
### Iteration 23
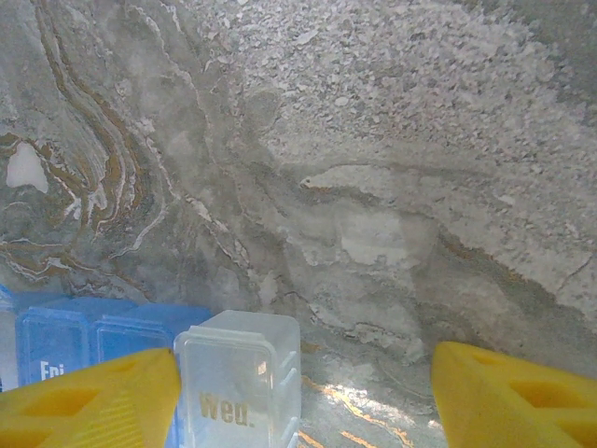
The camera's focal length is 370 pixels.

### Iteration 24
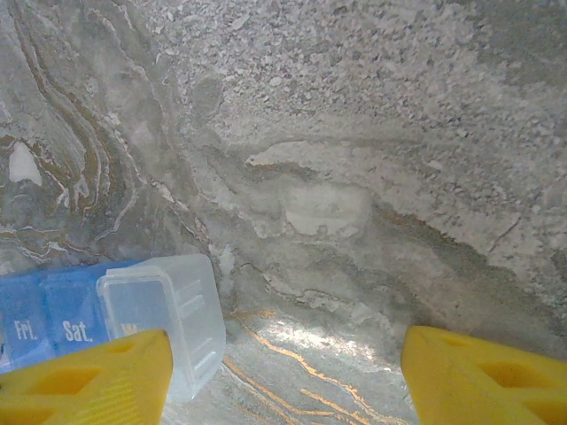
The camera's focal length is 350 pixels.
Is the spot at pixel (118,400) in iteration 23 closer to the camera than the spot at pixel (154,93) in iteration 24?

Yep.

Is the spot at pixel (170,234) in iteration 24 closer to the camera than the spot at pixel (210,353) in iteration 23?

Nope.

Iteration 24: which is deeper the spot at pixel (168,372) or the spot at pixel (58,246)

The spot at pixel (58,246).

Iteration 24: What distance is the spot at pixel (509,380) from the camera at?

7 cm.

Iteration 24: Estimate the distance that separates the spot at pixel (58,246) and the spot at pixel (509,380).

16 cm.

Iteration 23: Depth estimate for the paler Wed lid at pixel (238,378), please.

9 cm.

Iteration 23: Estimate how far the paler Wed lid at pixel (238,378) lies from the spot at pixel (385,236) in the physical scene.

5 cm.

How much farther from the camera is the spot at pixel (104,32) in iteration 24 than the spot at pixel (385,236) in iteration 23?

2 cm.

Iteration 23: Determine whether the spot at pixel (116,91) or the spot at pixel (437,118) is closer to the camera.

The spot at pixel (437,118).

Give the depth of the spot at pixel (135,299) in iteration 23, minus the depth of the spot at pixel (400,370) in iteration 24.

3 cm.

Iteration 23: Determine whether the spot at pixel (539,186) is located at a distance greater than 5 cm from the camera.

Yep.

